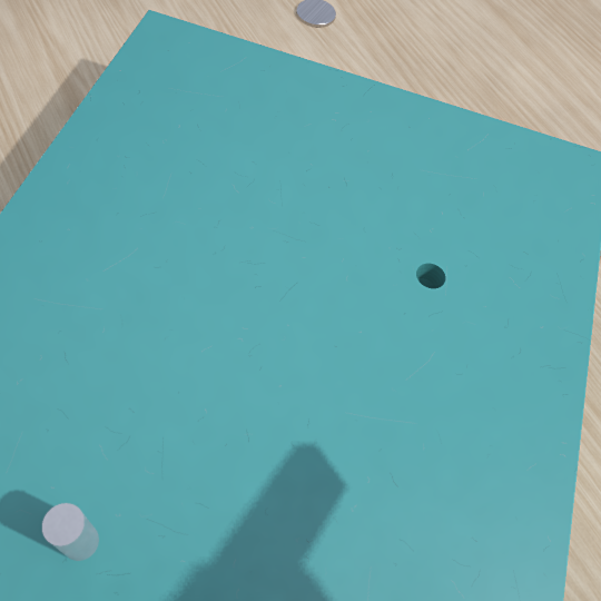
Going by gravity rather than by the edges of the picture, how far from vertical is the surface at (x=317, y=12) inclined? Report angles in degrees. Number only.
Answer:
90
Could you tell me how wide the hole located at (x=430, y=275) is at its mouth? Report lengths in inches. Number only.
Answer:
0.3
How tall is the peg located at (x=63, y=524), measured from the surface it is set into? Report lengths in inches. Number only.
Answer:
0.8
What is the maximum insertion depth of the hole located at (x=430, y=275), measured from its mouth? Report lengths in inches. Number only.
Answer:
0.3
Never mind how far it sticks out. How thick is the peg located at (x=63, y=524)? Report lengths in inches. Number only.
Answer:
0.3
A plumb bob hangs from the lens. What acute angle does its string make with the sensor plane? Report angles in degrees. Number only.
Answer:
59
